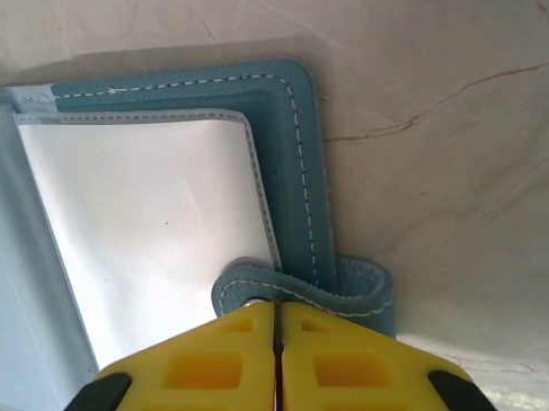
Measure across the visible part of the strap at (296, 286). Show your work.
True span ≈ 3.7 cm
Edge pixels: (219, 278), (391, 298)
Span in the image = √((391 - 219)² + (298 - 278)²) = 173 px
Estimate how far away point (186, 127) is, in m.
0.09
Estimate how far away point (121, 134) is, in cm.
9.5
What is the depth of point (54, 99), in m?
0.10
